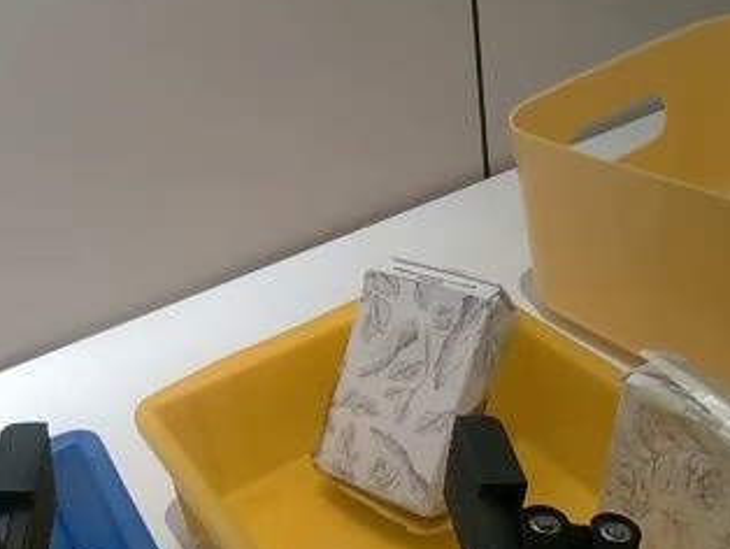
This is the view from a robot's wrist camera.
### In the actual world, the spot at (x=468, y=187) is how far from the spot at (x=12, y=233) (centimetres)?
around 34.7cm

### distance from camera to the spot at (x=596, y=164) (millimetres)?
around 433mm

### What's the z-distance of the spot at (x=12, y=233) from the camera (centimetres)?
around 52.4cm

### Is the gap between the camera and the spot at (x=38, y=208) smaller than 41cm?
no

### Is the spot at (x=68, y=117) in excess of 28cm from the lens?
yes

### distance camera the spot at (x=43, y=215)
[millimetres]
around 531mm

